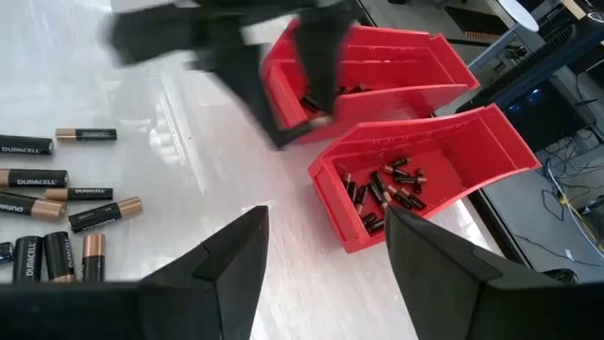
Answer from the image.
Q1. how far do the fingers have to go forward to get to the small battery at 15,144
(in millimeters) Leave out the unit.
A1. 127

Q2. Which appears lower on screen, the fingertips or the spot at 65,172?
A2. the fingertips

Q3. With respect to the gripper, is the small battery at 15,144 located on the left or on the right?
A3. left

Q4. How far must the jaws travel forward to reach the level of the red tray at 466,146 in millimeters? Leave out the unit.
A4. 343

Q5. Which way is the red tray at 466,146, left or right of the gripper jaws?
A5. right

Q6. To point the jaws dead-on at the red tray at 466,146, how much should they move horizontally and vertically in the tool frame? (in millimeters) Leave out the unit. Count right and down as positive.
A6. 239, 75

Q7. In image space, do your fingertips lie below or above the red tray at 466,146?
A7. below

